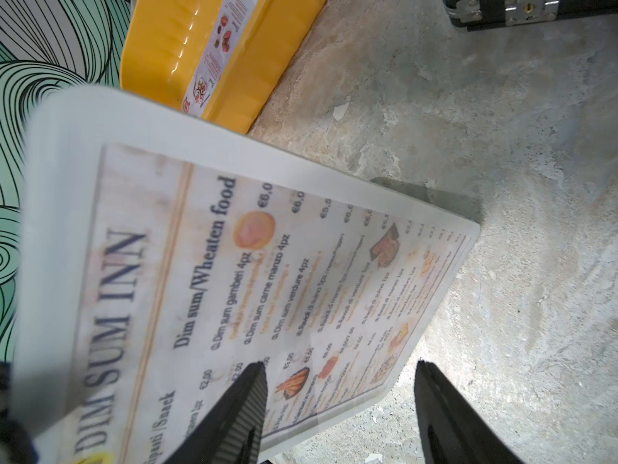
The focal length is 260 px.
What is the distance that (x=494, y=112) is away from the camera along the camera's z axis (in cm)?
17.9

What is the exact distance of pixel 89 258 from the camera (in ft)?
0.227

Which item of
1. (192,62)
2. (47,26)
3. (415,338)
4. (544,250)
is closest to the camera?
(544,250)

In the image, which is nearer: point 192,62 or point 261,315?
point 261,315

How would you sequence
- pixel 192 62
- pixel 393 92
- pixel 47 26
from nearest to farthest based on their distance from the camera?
1. pixel 393 92
2. pixel 192 62
3. pixel 47 26

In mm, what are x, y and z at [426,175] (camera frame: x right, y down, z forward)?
(100, -44, 210)

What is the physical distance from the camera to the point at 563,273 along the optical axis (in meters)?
0.156

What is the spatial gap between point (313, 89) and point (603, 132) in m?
0.242

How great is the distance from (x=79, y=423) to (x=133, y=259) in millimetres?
53

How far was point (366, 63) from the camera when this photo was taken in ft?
0.797

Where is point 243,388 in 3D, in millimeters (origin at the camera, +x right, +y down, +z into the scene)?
(-20, 46, 85)

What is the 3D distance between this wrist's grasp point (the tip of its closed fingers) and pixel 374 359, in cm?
9.6

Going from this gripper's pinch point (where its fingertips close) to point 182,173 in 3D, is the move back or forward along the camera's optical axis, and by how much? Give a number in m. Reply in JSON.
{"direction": "back", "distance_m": 0.020}

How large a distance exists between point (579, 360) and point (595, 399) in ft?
0.074

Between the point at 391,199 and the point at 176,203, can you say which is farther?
the point at 391,199

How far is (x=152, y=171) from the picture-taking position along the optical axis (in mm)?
71

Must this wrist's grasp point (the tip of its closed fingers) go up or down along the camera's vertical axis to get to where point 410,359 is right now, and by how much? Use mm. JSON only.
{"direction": "down", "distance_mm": 54}

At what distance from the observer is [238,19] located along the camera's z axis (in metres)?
0.360

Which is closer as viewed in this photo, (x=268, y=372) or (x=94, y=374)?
(x=94, y=374)

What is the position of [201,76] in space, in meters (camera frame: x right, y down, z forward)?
(-0.162, -0.223, 0.418)

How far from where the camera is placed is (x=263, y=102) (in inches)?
12.72

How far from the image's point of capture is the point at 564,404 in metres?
0.156

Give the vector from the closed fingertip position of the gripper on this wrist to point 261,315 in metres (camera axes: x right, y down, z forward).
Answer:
(-0.029, -0.019, 0.011)

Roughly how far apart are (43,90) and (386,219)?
0.745 metres

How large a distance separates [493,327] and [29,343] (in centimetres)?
23.6

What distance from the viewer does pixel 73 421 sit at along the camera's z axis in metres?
0.085

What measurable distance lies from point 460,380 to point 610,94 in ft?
0.681
